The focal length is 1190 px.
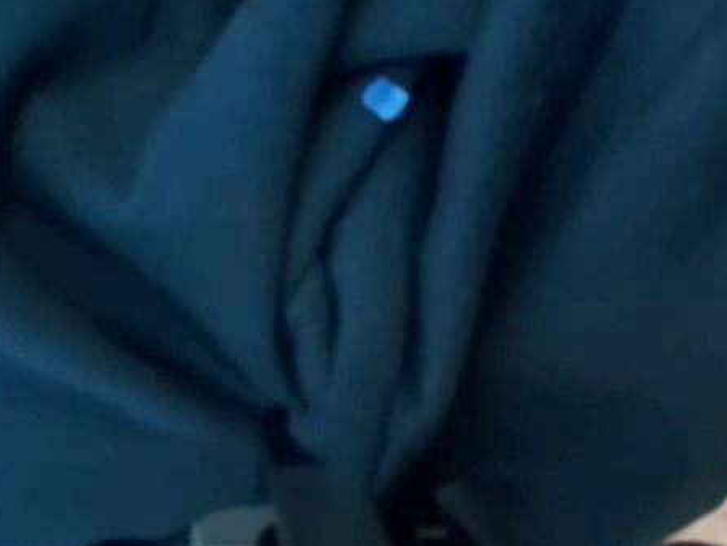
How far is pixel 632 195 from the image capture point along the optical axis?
6.10 inches

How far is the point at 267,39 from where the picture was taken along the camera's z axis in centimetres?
15.1

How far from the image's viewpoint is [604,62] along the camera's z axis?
16.0 cm

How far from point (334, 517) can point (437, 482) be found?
0.094ft

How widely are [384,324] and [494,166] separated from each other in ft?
0.08

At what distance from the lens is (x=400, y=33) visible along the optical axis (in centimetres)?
15.6

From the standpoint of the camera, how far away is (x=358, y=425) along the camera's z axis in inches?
5.78

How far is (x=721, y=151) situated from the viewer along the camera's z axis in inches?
6.16

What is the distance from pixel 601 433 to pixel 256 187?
0.05 m

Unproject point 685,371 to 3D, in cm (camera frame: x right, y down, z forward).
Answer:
(3.9, 1.2, 15.8)

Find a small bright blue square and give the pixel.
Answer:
(386, 96)

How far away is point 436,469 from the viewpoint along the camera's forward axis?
0.496 ft

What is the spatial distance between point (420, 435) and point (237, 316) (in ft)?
0.09

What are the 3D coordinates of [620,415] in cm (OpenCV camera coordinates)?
(3.1, 1.8, 15.7)

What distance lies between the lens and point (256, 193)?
149 millimetres
